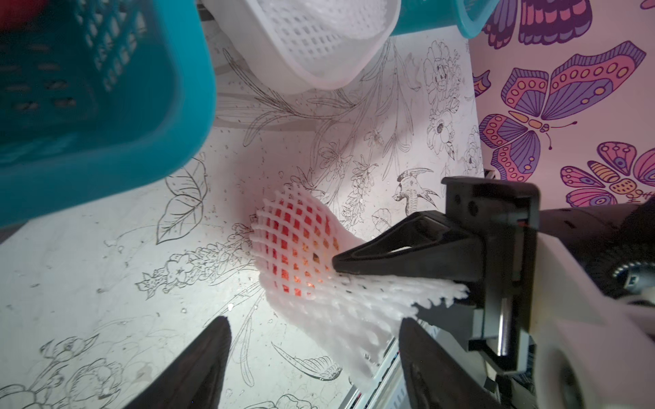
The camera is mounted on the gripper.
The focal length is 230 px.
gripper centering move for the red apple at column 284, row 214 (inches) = left: 1.0 and up: 0.0
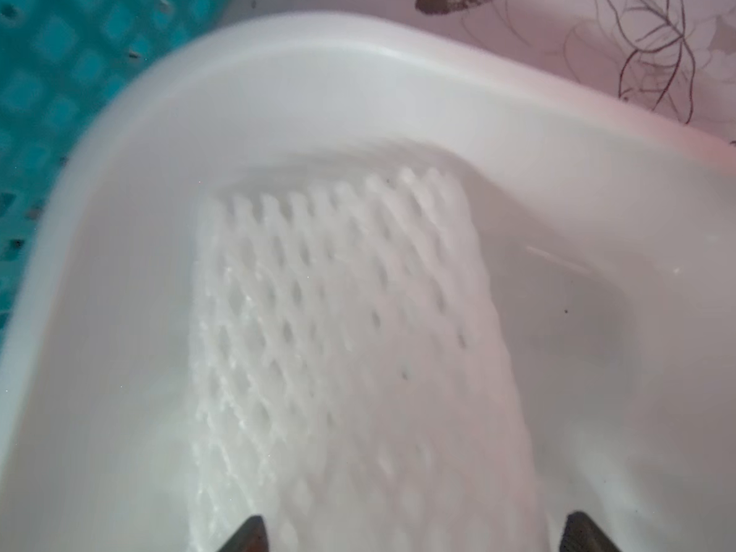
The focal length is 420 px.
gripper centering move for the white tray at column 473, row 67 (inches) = right: 0.4 and up: 3.5
